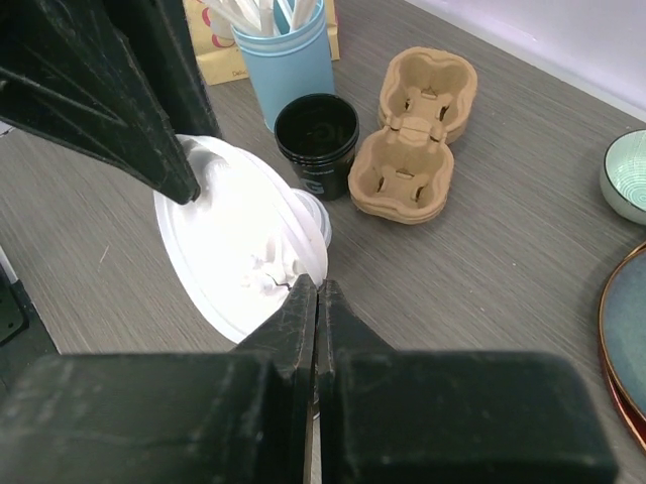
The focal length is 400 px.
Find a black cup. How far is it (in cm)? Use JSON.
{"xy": [317, 126], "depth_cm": 46.3}
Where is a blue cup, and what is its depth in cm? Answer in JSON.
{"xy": [288, 65], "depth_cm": 43.5}
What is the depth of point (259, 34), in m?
0.410
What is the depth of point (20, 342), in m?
0.455
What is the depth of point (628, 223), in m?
0.432
